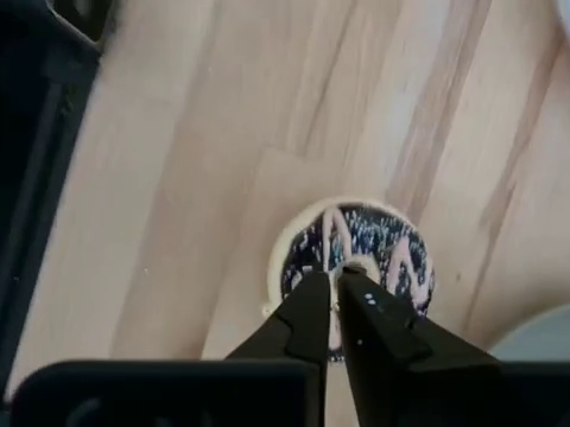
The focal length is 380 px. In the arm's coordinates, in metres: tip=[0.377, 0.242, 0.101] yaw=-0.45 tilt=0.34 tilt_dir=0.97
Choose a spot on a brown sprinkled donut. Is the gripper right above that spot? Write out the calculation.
Brown sprinkled donut: at (354, 256)
Where the gripper would land: (311, 251)
Gap right in the image ~ 0.020 m
Gap up in the image ~ -0.003 m
Image right, in the arm's axes = (cos(yaw), sin(yaw)) = (cos(-0.45), sin(-0.45)) = (0.900, -0.435)
Image up, in the arm's axes = (-sin(yaw), cos(yaw)) = (0.435, 0.900)
Move = gap right * image right + gap up * image up = 0.020 * (0.900, -0.435) + (-0.003) * (0.435, 0.900) = (0.017, -0.011) m
New position = tip + move = (0.377, 0.242) + (0.017, -0.011) = (0.394, 0.231) m
Distance to move = sqrt(0.017**2 + (-0.011)**2) = 0.02025 m
Lined up (within 0.02 m)? 0.02025 >= 0.02, so no
